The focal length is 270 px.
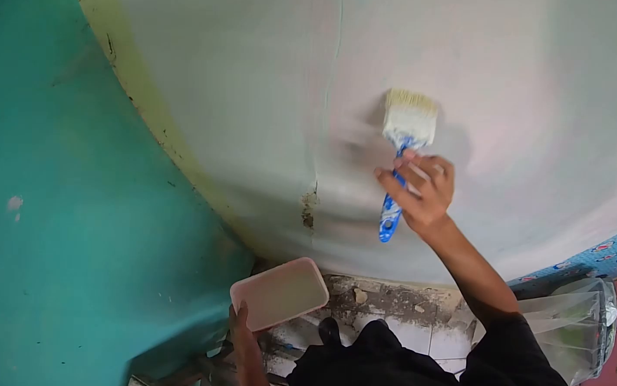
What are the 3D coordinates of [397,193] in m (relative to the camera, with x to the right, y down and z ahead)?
(0.103, 0.001, 0.297)

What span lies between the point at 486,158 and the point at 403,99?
19.5 centimetres

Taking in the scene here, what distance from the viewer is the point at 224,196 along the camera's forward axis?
0.77 meters

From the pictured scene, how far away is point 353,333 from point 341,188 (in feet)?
3.78

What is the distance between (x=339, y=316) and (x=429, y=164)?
132.8 cm

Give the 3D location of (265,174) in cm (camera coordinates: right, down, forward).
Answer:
(-9.6, -4.0, 58.8)

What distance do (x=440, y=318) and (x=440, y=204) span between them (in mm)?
1440

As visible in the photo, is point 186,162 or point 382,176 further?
point 186,162

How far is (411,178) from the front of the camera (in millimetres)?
281

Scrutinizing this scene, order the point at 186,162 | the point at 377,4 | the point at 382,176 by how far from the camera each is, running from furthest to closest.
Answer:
the point at 186,162
the point at 382,176
the point at 377,4

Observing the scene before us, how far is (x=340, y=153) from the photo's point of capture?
1.448 ft

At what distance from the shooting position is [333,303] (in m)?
1.42

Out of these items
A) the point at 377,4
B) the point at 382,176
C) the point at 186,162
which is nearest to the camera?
the point at 377,4

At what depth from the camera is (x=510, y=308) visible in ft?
1.01

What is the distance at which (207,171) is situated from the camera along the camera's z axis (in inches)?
25.38

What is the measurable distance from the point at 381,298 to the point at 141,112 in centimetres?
145.7

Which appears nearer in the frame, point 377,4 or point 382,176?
point 377,4

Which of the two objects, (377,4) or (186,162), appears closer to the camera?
(377,4)

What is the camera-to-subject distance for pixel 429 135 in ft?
0.95

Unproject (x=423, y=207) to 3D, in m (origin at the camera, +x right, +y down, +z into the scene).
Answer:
(0.132, 0.018, 0.290)

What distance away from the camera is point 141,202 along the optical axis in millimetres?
526

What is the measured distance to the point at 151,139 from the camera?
0.52m

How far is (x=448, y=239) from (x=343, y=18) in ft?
1.04
